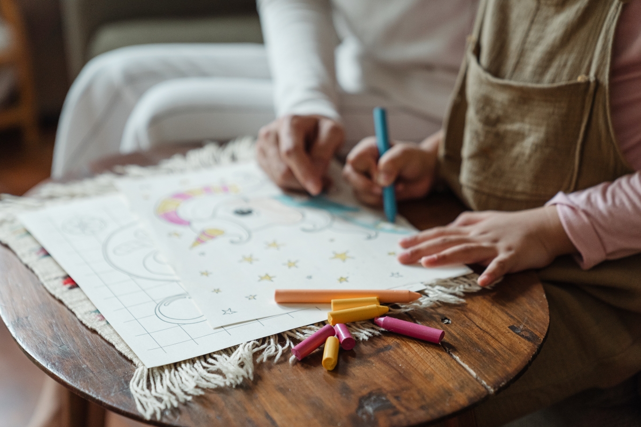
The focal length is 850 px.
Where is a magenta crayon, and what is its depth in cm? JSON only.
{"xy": [410, 329], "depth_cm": 51.8}
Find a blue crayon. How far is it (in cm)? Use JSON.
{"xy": [381, 150], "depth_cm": 68.9}
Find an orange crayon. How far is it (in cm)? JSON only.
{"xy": [343, 294], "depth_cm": 54.7}
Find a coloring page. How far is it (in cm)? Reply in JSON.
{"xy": [268, 239], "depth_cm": 62.5}
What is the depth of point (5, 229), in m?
0.63
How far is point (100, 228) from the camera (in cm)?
63.3
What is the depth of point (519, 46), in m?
0.63
